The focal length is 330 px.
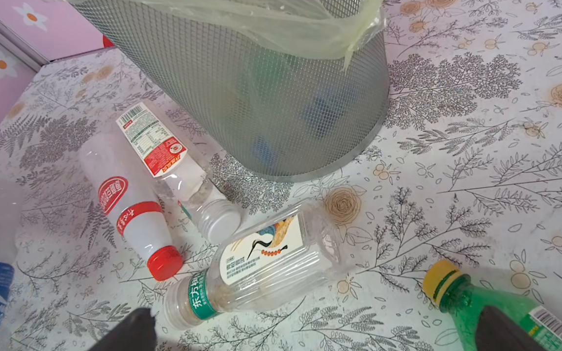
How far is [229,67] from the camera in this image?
8.72 inches

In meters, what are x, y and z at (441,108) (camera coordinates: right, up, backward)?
(0.173, 0.068, -0.333)

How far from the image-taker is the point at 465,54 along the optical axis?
351 mm

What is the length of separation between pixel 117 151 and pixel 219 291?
0.240 m

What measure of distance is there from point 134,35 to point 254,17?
85 mm

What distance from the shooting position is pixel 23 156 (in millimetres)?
625

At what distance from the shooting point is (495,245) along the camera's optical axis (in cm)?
25.9

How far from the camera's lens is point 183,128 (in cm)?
49.1

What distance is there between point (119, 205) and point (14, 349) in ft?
0.634

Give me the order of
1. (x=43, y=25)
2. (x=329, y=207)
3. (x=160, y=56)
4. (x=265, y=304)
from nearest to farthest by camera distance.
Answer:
(x=160, y=56)
(x=265, y=304)
(x=329, y=207)
(x=43, y=25)

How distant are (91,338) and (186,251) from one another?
0.122m

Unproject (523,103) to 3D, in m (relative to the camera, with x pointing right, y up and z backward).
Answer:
(0.241, 0.067, -0.298)

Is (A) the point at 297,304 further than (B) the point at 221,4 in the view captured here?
Yes

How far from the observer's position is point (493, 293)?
8.40 inches

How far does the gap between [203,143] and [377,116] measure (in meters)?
0.239

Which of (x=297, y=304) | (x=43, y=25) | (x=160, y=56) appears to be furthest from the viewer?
(x=43, y=25)

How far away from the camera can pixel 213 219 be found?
1.125 ft

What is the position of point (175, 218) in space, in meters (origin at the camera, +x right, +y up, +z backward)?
(-0.122, -0.045, -0.416)

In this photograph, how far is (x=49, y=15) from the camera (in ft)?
2.337

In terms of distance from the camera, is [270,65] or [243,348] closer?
[270,65]

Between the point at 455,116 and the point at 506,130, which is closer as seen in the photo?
the point at 506,130

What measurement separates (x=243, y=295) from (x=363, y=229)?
0.396 feet

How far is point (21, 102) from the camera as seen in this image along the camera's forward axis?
0.739m
